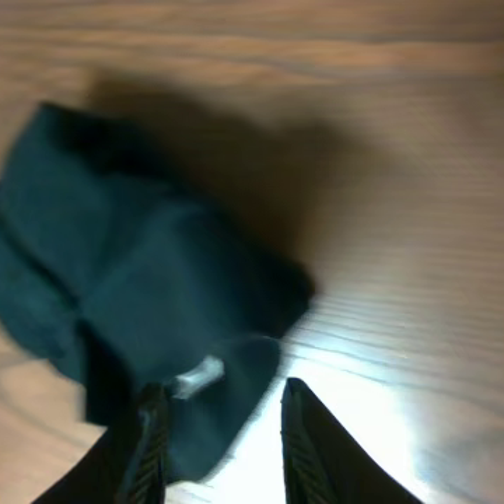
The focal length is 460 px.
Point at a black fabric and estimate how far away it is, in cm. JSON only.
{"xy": [130, 287], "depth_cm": 21.7}
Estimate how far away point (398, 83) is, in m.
0.238
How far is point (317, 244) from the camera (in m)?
0.262
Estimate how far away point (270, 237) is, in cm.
27.2
